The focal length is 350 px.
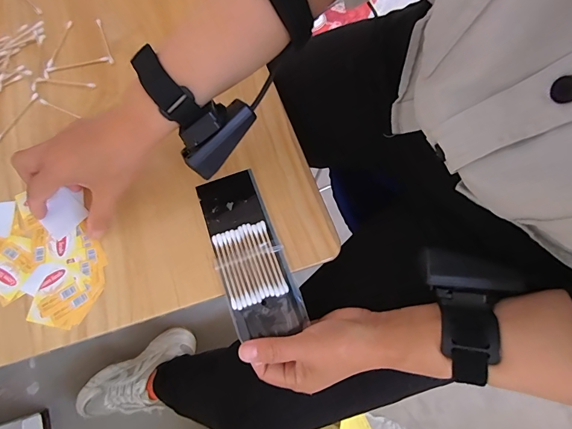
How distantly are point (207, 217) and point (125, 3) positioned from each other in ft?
1.04

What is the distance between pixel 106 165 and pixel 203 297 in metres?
0.14

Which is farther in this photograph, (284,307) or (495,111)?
(284,307)

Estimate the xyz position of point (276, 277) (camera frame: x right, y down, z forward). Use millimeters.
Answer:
(-9, 58, 326)

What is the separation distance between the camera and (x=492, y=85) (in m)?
0.20

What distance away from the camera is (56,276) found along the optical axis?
0.31 meters

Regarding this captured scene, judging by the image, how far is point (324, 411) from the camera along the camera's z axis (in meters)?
0.39

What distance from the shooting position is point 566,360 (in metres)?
0.25

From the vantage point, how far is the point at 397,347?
278 mm

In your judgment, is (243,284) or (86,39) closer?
(243,284)

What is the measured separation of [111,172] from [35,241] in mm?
123

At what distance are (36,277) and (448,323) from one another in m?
0.36

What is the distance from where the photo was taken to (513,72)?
191mm

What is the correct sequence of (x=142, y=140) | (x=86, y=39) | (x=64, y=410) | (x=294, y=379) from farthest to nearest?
(x=64, y=410) → (x=86, y=39) → (x=294, y=379) → (x=142, y=140)

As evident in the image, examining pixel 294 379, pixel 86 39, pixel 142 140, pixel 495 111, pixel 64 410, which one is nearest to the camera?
pixel 495 111

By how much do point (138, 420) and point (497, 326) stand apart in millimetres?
779

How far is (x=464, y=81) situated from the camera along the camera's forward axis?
0.20 m

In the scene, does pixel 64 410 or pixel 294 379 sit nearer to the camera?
pixel 294 379

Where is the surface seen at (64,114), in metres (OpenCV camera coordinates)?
(-0.247, -0.112, 0.370)

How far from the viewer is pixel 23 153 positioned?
11.53 inches

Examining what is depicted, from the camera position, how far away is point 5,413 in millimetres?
700

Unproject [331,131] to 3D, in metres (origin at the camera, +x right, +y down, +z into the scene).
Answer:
(0.052, -0.097, 0.421)

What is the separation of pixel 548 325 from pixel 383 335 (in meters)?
0.11
